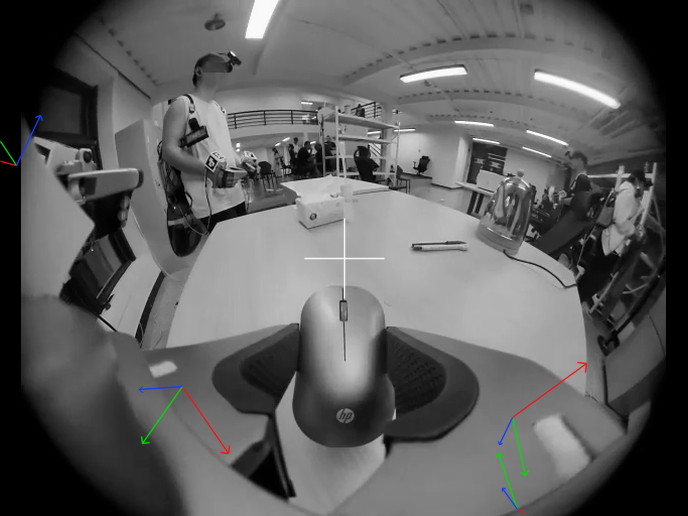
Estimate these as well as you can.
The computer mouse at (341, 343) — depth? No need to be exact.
Around 9 cm.

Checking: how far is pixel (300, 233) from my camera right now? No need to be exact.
It's roughly 43 cm from the lens.

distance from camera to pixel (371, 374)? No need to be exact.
About 8 cm from the camera.

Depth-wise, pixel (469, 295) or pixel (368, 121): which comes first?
I'd say pixel (469, 295).

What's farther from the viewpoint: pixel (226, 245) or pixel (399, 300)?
Pixel (226, 245) is more distant.

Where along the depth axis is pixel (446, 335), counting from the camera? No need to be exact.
Looks like 17 cm.

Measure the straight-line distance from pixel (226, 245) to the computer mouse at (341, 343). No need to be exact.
About 46 cm.

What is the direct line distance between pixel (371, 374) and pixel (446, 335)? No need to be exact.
I'd say 16 cm.

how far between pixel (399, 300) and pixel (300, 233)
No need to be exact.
approx 32 cm

